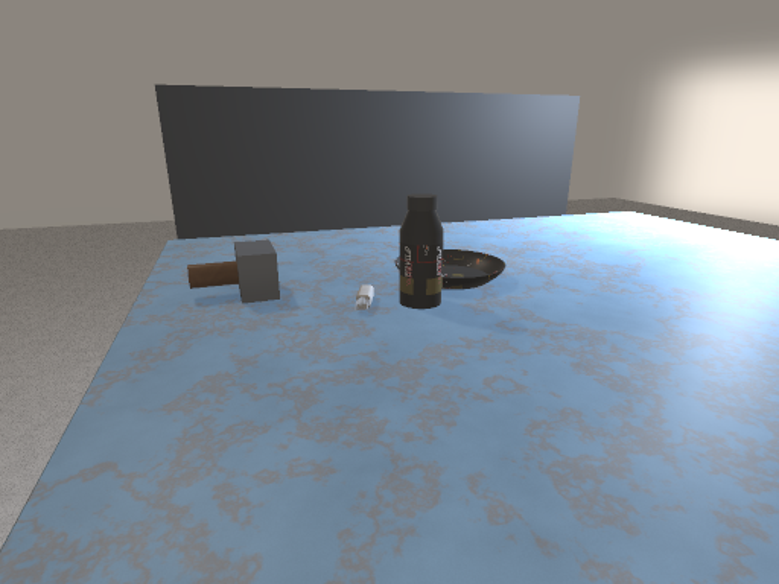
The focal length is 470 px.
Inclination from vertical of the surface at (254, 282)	0°
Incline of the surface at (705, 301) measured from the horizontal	0°
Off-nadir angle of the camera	71°
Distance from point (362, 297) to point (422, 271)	2.6 inches
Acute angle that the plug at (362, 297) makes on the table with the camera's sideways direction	86°
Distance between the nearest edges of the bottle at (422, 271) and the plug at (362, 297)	1.1 inches
